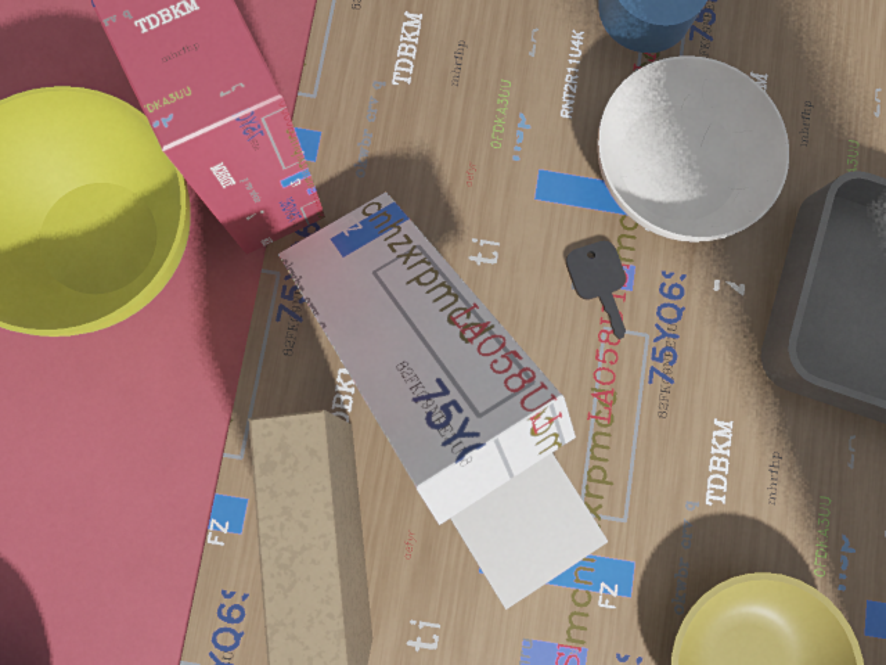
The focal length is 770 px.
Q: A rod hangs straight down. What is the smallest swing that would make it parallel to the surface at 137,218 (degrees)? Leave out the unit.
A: 90
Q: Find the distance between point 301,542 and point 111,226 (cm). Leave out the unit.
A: 20.5
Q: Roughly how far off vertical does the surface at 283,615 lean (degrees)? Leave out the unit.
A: 90
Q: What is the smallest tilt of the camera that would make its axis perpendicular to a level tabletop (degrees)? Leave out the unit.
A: 9
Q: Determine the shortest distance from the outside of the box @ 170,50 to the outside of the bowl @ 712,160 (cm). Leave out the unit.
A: 12.9
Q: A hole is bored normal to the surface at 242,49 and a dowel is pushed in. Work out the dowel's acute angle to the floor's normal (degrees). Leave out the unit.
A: 0
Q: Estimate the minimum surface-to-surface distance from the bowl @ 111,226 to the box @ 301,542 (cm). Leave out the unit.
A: 7.8
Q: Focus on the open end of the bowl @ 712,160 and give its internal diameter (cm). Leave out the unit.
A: 8.7
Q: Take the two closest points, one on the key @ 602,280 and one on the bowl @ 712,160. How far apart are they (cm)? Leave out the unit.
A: 1.6
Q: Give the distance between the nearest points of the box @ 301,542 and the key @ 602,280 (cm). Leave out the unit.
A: 12.3
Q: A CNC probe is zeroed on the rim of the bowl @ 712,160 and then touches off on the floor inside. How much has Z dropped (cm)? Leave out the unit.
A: 2.0
